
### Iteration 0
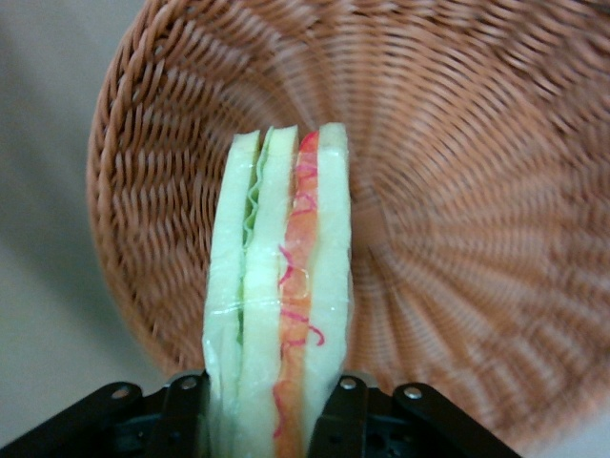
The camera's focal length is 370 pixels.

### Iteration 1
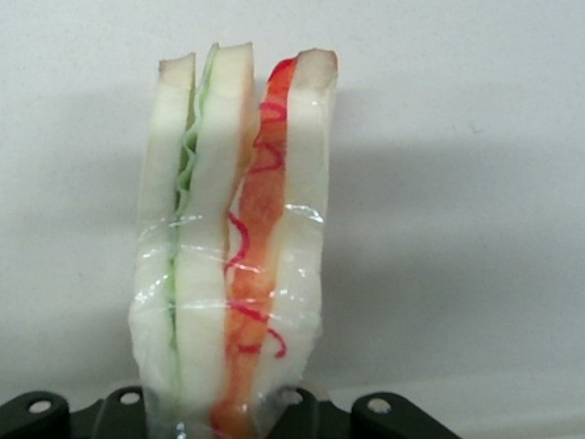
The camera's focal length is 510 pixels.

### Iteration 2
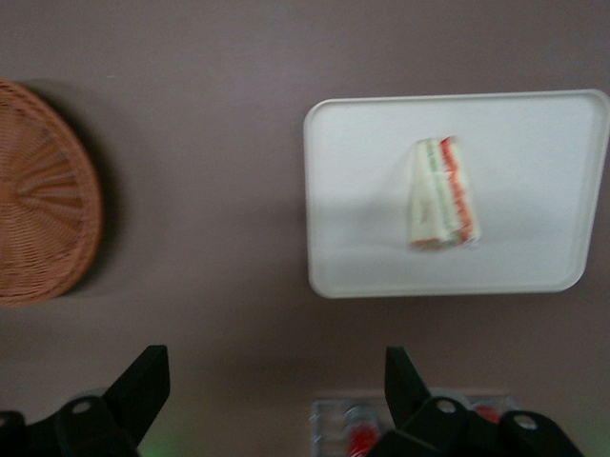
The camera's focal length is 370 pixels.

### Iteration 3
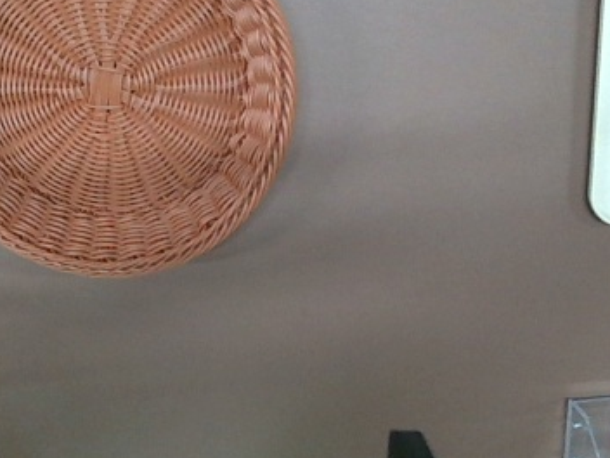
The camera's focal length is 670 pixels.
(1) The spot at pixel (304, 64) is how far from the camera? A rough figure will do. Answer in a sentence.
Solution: The spot at pixel (304, 64) is at a depth of 550 millimeters.
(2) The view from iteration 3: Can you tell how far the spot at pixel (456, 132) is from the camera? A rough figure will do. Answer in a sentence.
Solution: The spot at pixel (456, 132) has a depth from the camera of 583 millimeters.
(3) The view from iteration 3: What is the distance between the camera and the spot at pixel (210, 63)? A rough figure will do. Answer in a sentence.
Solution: The spot at pixel (210, 63) sits 531 millimeters from the camera.
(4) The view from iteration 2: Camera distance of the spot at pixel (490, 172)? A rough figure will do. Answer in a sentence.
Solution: Measured from the camera, the spot at pixel (490, 172) is 472 millimeters away.
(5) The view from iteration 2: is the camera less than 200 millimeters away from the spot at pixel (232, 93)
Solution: Nope.
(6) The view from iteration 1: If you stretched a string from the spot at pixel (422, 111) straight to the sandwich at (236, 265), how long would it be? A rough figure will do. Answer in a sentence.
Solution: Measured point to point, the spot at pixel (422, 111) and the sandwich at (236, 265) are 136 millimeters apart.
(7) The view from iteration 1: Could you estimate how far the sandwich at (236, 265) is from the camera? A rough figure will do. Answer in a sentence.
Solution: The sandwich at (236, 265) lies at roughly 113 millimeters from the camera.
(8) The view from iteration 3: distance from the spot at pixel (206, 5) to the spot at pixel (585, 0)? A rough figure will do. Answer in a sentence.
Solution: The vector from the spot at pixel (206, 5) to the spot at pixel (585, 0) has a length of 303 millimeters.
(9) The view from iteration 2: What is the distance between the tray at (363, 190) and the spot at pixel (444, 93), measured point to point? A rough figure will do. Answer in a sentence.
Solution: A string stretched from the tray at (363, 190) to the spot at pixel (444, 93) would measure 154 millimeters.
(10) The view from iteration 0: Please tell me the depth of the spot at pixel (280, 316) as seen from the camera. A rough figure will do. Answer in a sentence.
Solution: The estimated depth of the spot at pixel (280, 316) from the camera is 122 millimeters.
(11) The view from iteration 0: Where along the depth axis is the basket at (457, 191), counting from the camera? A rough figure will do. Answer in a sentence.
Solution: The z-distance from the camera to the basket at (457, 191) is 201 millimeters.
